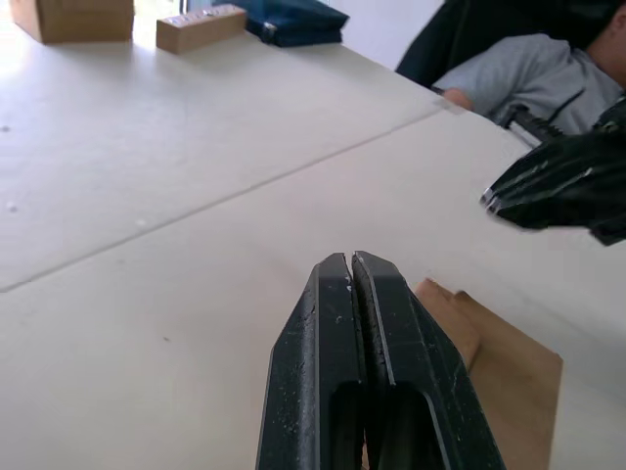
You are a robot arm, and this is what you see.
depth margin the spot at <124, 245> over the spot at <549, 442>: 0.08 m.
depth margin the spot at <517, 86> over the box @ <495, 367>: 0.71 m.
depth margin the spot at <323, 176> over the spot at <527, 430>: 0.19 m.
